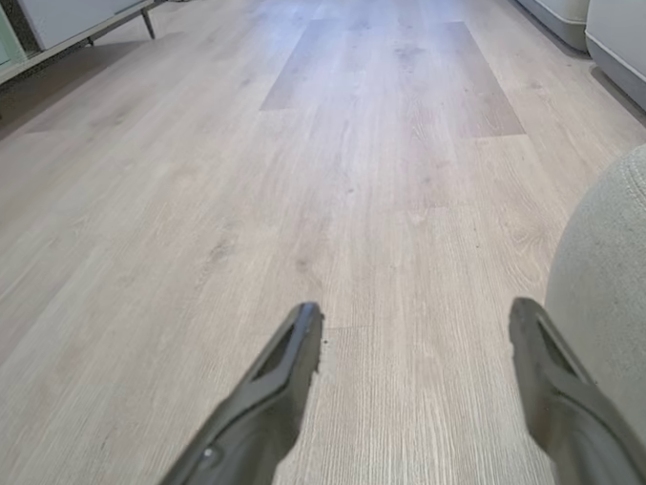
The scene depth at pixel 281,53 is 80.8 inches.
Between pixel 432,273 and pixel 413,71, the greater distance from the camera belongs to pixel 413,71.
The picture puts pixel 151,342 at a depth of 31.0 inches.
Taking depth into account, pixel 151,342 and pixel 432,273 are 17.9 inches apart.
From the lens, pixel 31,352 is about 32.4 inches away.
The camera is separated from pixel 358,172 by 43.8 inches.
